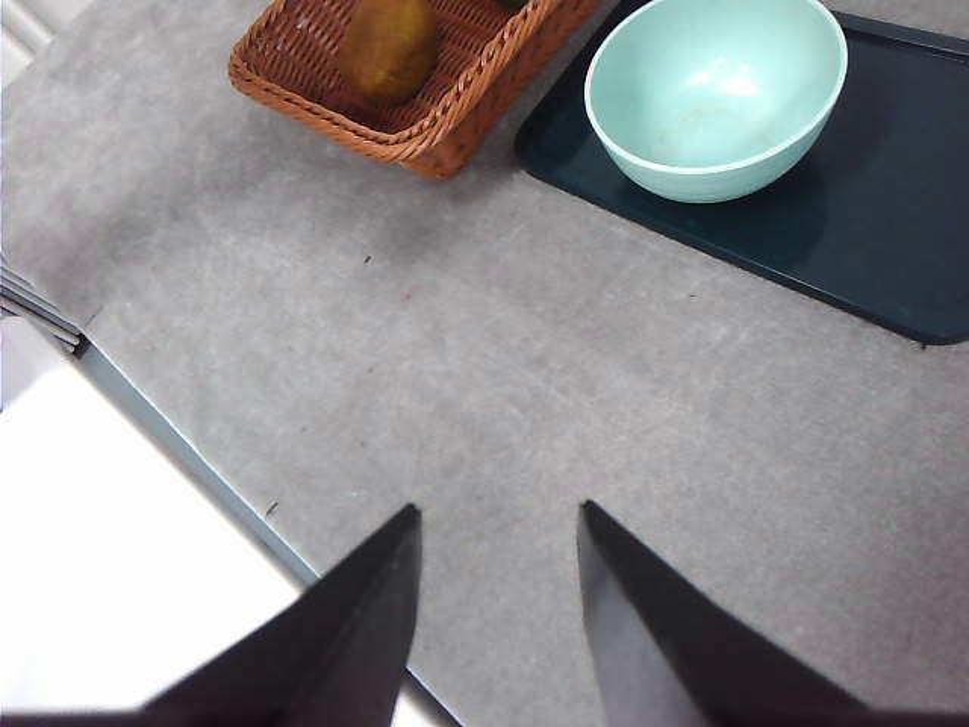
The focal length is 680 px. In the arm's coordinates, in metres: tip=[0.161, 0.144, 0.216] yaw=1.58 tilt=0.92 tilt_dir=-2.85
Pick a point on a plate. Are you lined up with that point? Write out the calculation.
Plate: at (878, 227)
Where the gripper would land if lowered straight down: (659, 648)
Offset right in the image: about 0.125 m
Offset up in the image: about 0.184 m
Image right, in the arm's axes = (cos(yaw), sin(yaw)) = (cos(1.58), sin(1.58)) = (-0.009, 1.000)
Image up, in the arm's axes = (-sin(yaw), cos(yaw)) = (-1.000, -0.009)
Move = offset right * image right + offset up * image up = 0.125 * (-0.009, 1.000) + 0.184 * (-1.000, -0.009) = (-0.185, 0.123) m
Goal = tip + move = (0.161, 0.144) + (-0.185, 0.123) = (-0.024, 0.267) m
Length of the move = sqrt((-0.185)^2 + 0.123^2) = 0.222 m
Lined up (within 0.02 m)? 0.222 >= 0.02, so no
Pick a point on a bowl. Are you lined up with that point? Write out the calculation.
Bowl: at (715, 90)
Where the gripper would land if lowered straight down: (659, 648)
Offset right in the image: about 0.065 m
Offset up in the image: about 0.290 m
Image right, in the arm's axes = (cos(yaw), sin(yaw)) = (cos(1.58), sin(1.58)) = (-0.009, 1.000)
Image up, in the arm's axes = (-sin(yaw), cos(yaw)) = (-1.000, -0.009)
Move = offset right * image right + offset up * image up = 0.065 * (-0.009, 1.000) + 0.290 * (-1.000, -0.009) = (-0.291, 0.062) m
Goal = tip + move = (0.161, 0.144) + (-0.291, 0.062) = (-0.130, 0.206) m
Length of the move = sqrt((-0.291)^2 + 0.062^2) = 0.298 m
Lined up (within 0.02 m)? 0.298 >= 0.02, so no
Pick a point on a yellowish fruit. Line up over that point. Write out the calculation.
Yellowish fruit: at (391, 47)
Where the gripper would land if lowered straight down: (659, 648)
Offset right in the image: about -0.121 m
Offset up in the image: about 0.349 m
Image right, in the arm's axes = (cos(yaw), sin(yaw)) = (cos(1.58), sin(1.58)) = (-0.009, 1.000)
Image up, in the arm's axes = (-sin(yaw), cos(yaw)) = (-1.000, -0.009)
Move = offset right * image right + offset up * image up = -0.121 * (-0.009, 1.000) + 0.349 * (-1.000, -0.009) = (-0.348, -0.124) m
Goal = tip + move = (0.161, 0.144) + (-0.348, -0.124) = (-0.187, 0.020) m
Length of the move = sqrt((-0.348)^2 + (-0.124)^2) = 0.369 m
Lined up already (within 0.02 m)? 0.369 >= 0.02, so no
